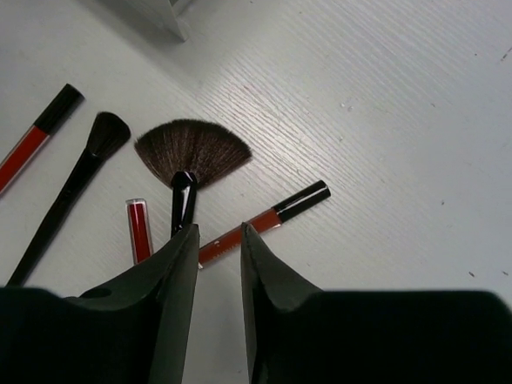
From the hand's current position, the red pencil at (281, 210) is to the right.
The approach depth from the fingertips to the red pencil at (281, 210) is about 2.2 in.
